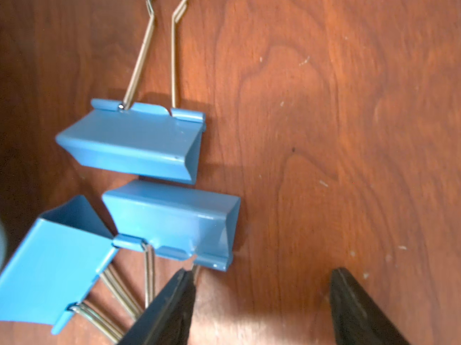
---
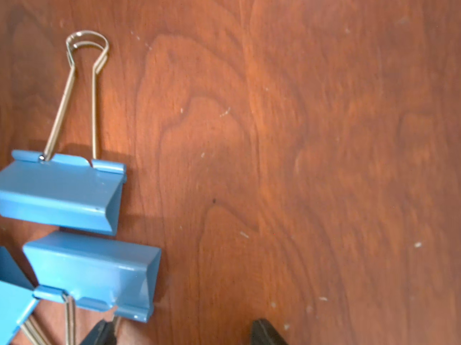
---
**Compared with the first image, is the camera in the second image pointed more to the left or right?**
right

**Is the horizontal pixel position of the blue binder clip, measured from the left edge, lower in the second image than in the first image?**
yes

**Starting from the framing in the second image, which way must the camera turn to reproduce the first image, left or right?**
left

